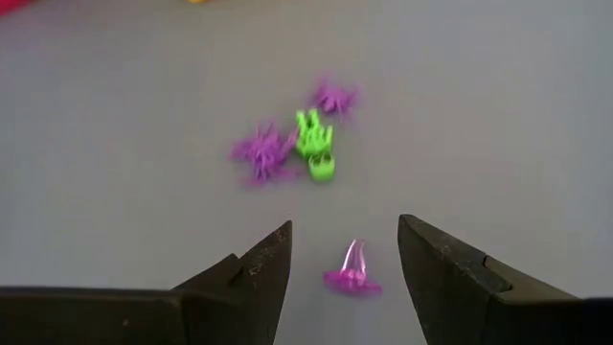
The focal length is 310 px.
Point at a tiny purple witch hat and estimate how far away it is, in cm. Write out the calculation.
Position in the image: (348, 281)
Endpoints: (325, 282), (365, 267)
Size in the image = √((365 − 325)² + (282 − 267)²) = 43 px
Real size ≈ 1.8 cm
Distance from the camera = focal length × real size ÷ size in the image = 310 × 1.8 ÷ 43 = 13.0 cm
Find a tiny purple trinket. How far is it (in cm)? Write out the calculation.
Position in the image: (264, 149)
Endpoints: (236, 159), (293, 147)
Size in the image = √((293 − 236)² + (159 − 147)²) = 58 px
Real size ≈ 2.8 cm
Distance from the camera = focal length × real size ÷ size in the image = 310 × 2.8 ÷ 58 = 15.0 cm
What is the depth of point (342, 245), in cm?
13.4
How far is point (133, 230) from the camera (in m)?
0.132
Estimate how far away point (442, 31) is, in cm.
18.8
